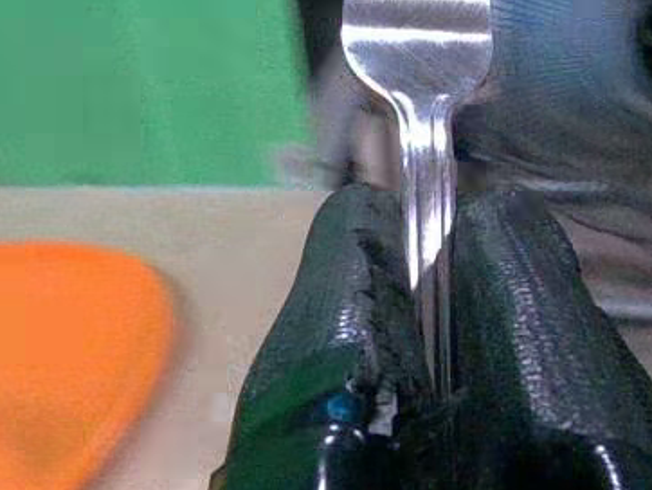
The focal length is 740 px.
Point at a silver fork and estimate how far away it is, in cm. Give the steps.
Pixel: (416, 35)
Edges: (359, 76), (485, 76)
Span in the image = 485 - 359 = 126 px
Actual span ≈ 1.9 cm
Depth = focal length · actual span / span in the image = 740 · 1.9 / 126 = 11.2 cm
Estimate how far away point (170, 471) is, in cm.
25.1
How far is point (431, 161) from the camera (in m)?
0.10
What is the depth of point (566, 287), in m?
0.07
